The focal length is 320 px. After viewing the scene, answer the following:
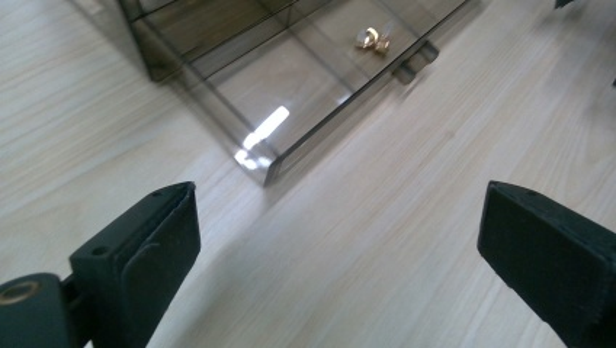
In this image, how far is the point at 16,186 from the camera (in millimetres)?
136

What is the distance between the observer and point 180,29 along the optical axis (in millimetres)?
180

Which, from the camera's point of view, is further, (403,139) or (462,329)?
(403,139)

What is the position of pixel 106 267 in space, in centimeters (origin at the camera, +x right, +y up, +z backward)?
(-3.6, -1.7, -5.6)

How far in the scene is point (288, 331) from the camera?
13.5 centimetres

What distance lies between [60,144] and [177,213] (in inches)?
4.25

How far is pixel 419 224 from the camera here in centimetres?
16.4

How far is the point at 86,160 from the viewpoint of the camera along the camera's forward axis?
14.5 centimetres

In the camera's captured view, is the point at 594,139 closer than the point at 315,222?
No

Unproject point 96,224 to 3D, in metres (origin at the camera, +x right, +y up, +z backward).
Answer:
(-0.091, -0.022, -0.136)

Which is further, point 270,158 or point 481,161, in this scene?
point 481,161

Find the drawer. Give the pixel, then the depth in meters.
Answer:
[291,93], 0.179 meters

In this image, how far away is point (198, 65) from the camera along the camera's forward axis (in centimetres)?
17.4

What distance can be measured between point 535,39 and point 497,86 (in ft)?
0.22

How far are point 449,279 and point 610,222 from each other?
11.8 centimetres

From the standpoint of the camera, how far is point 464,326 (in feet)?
0.49

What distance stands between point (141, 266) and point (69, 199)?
0.338 ft

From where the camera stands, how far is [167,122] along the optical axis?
0.16 meters
